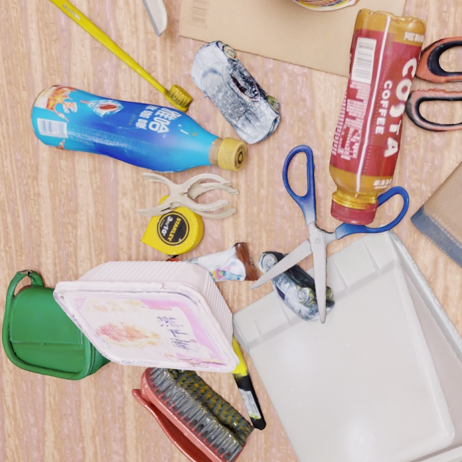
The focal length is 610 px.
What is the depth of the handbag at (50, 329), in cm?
71.9
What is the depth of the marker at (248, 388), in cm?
69.0
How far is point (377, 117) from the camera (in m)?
0.485
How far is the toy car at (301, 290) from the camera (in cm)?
59.9
